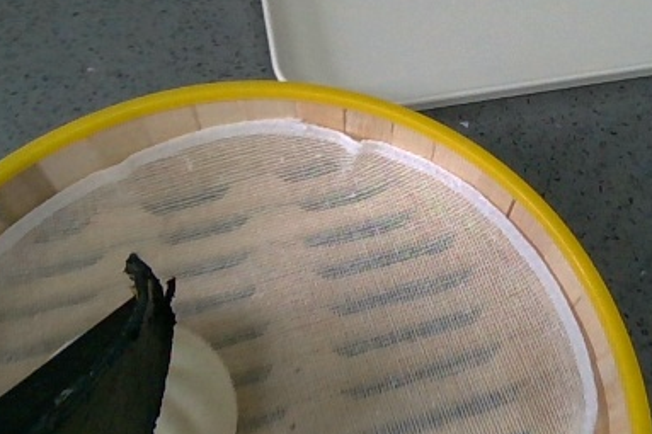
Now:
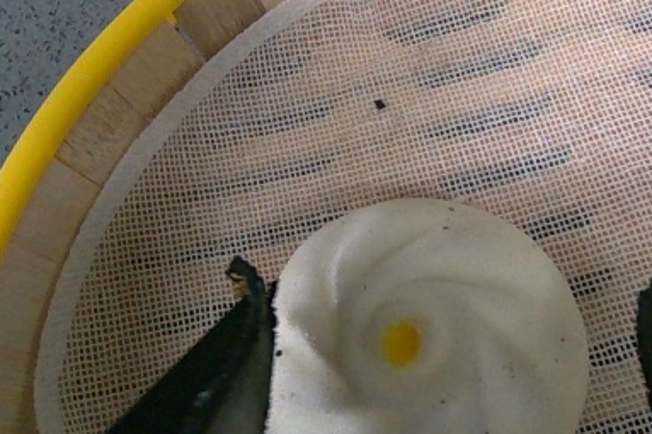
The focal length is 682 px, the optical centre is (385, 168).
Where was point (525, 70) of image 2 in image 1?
[233, 234]
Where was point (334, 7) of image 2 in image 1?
[107, 189]
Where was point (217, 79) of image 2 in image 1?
[16, 238]
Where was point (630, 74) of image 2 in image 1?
[299, 238]
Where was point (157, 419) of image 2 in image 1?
on the gripper
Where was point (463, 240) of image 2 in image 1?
hidden
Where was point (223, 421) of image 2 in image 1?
on the gripper
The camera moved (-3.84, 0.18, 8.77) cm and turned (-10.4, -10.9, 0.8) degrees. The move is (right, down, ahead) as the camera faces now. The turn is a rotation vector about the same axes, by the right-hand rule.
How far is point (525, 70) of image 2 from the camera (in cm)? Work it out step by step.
Match in image 1: (233, 234)
Lens distortion: small
Corrected for the turn = (233, 234) rotated by (10.4, 10.9, -0.8) degrees = (366, 111)
Shift in x = 366 − 525 = -159 px
Pixels from centre = 366 − 385 = -19 px
Depth = (focal length × move right − pixels from centre × move ahead) ÷ shift = (682 × (-3.84) − (-19) × 8.77) ÷ (-159) = (-2618.88 − (-166.63)) ÷ (-159) = -2452.25 ÷ (-159) = 15.4 cm
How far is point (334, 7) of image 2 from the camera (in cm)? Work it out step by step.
Match in image 1: (107, 189)
Lens distortion: small
Corrected for the turn = (107, 189) rotated by (10.4, 10.9, -0.8) degrees = (247, 69)
Shift in x = 247 − 334 = -87 px
Pixels from centre = 247 − 385 = -138 px
Depth = (focal length × move right − pixels from centre × move ahead) ÷ shift = (682 × (-3.84) − (-138) × 8.77) ÷ (-87) = (-2618.88 − (-1210.26)) ÷ (-87) = -1408.62 ÷ (-87) = 16.2 cm
